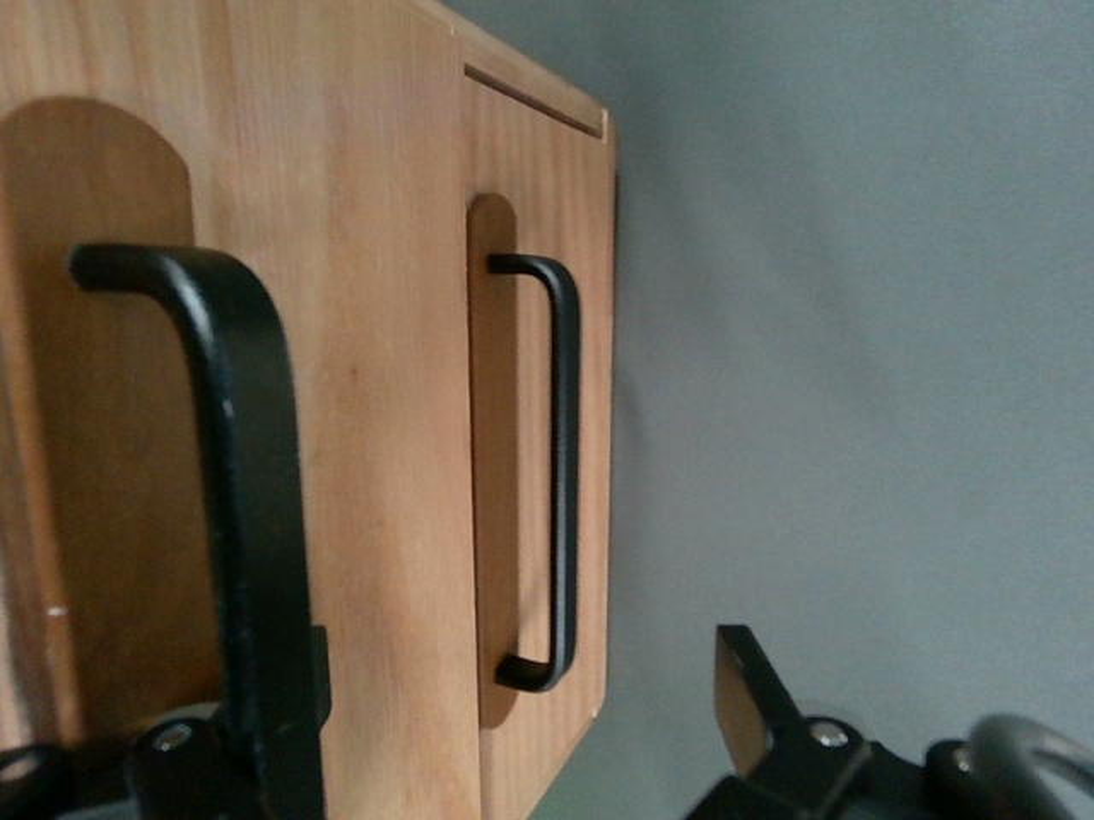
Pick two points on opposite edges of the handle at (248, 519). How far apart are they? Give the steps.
True size ≈ 7.6 cm
Edges: (159, 248), (318, 728)
Size in the image = √((318 − 159)² + (728 − 248)²) = 506 px
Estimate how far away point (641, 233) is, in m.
0.345
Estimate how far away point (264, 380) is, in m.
0.092
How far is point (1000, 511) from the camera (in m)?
0.294
